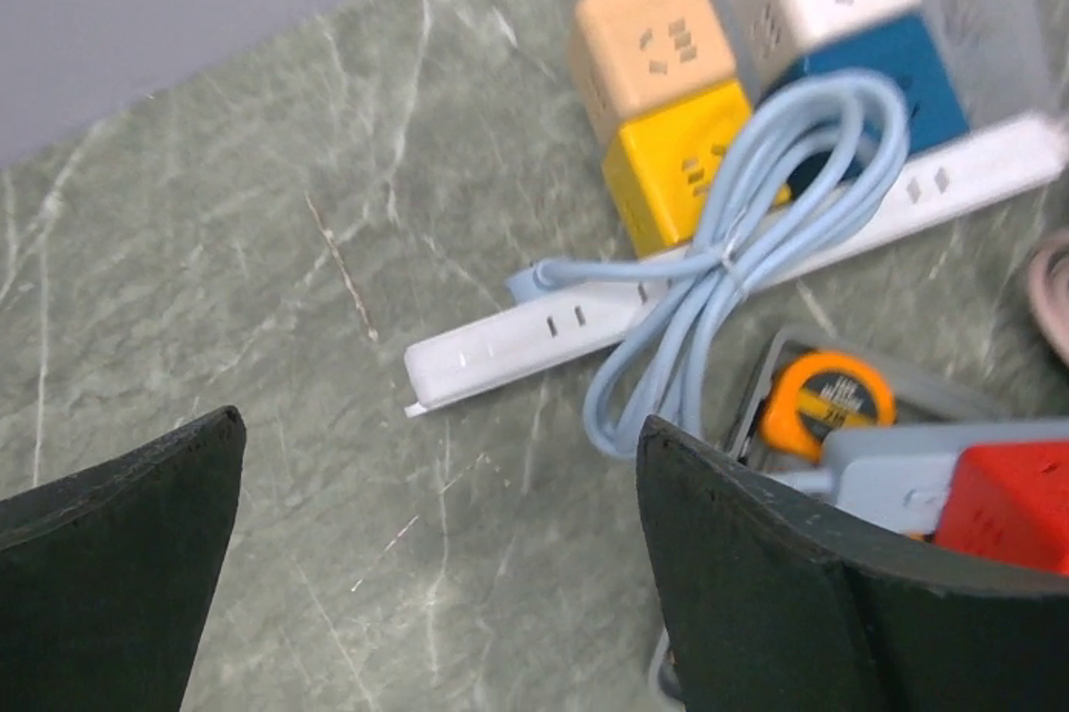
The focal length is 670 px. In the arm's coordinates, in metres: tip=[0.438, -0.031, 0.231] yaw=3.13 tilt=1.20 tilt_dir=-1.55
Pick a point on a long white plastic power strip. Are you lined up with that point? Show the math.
Long white plastic power strip: at (1017, 152)
Going straight down, the gripper lands at: (486, 505)
Error right in the picture ≈ 0.236 m
Error up in the picture ≈ 0.143 m
Picture right, in the arm's axes = (cos(yaw), sin(yaw)) = (cos(3.13), sin(3.13)) = (-1.000, 0.012)
Picture up, in the arm's axes = (-sin(yaw), cos(yaw)) = (-0.012, -1.000)
Move = error right * picture right + error up * picture up = 0.236 * (-1.000, 0.012) + 0.143 * (-0.012, -1.000) = (-0.238, -0.140) m
Goal = tip + move = (0.438, -0.031) + (-0.238, -0.140) = (0.200, -0.171) m
Distance to move = sqrt((-0.238)^2 + (-0.140)^2) = 0.276 m
Lined up (within 0.02 m)? 0.276 >= 0.02, so no
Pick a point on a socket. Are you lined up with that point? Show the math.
Socket: at (651, 56)
Going straight down, the gripper lands at: (486, 505)
Error right in the picture ≈ 0.077 m
Error up in the picture ≈ 0.178 m
Picture right, in the arm's axes = (cos(yaw), sin(yaw)) = (cos(3.13), sin(3.13)) = (-1.000, 0.012)
Picture up, in the arm's axes = (-sin(yaw), cos(yaw)) = (-0.012, -1.000)
Move = error right * picture right + error up * picture up = 0.077 * (-1.000, 0.012) + 0.178 * (-0.012, -1.000) = (-0.079, -0.177) m
Goal = tip + move = (0.438, -0.031) + (-0.079, -0.177) = (0.359, -0.208) m
Distance to move = sqrt((-0.079)^2 + (-0.177)^2) = 0.194 m
Lined up (within 0.02 m)? 0.194 >= 0.02, so no
